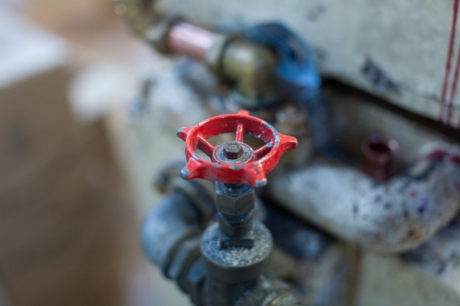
**Question:** Depth reading at the metal pipe at pixel (x=169, y=228)?
A) 30.3 centimetres
B) 43.4 centimetres
C) 21.2 centimetres
D) 14.8 centimetres
**Answer:** B

**Question:** Depth-wise, which is further back, the red valve handwheel at pixel (x=233, y=165) or the copper pipe section at pixel (x=190, y=40)?
A) the copper pipe section
B) the red valve handwheel
**Answer:** A

**Question:** Please give distance of the copper pipe section at pixel (x=190, y=40) from the red valve handwheel at pixel (x=233, y=165).
A) 34.0 centimetres
B) 20.2 centimetres
C) 11.9 centimetres
**Answer:** B

**Question:** Say whether the brass pipe fitting at pixel (x=249, y=68) sits closer to the lens than the hex nut at pixel (x=234, y=200) does.
A) No
B) Yes
**Answer:** A

**Question:** what is distance of pixel (x=192, y=49) to the camera
A) 9.1 centimetres
B) 49.8 centimetres
C) 28.2 centimetres
D) 16.0 centimetres
**Answer:** B

